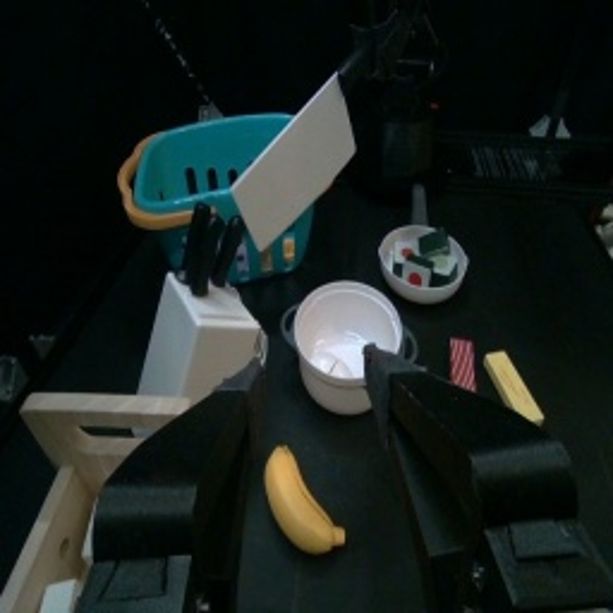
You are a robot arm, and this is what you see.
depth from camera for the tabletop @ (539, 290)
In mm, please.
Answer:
492 millimeters
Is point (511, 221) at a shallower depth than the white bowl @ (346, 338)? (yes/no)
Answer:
no
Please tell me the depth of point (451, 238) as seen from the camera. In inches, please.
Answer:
22.2 inches
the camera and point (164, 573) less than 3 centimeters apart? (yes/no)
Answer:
no
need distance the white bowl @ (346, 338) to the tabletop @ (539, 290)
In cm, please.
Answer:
27.1 centimeters
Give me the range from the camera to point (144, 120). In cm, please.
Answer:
62.5 centimeters
